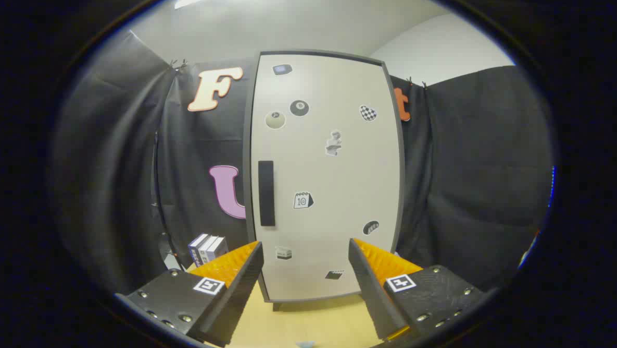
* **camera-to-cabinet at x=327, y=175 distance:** 360 mm
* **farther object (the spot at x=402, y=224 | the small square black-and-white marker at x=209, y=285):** The spot at x=402, y=224
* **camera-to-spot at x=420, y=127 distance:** 1010 mm
